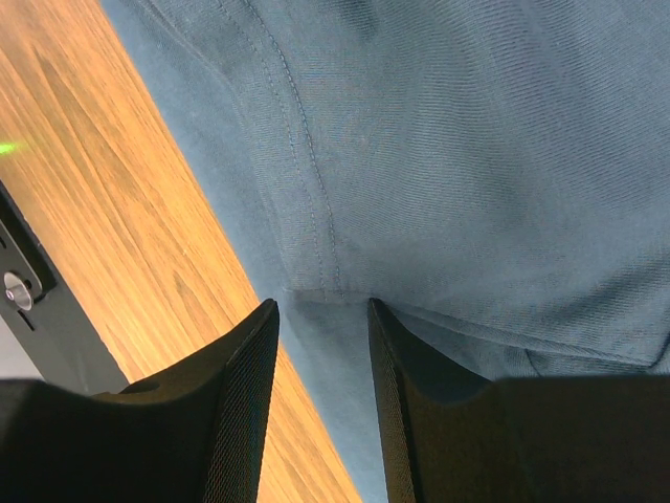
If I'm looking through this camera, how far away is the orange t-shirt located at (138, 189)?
Not in view.

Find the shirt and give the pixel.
(472, 157)

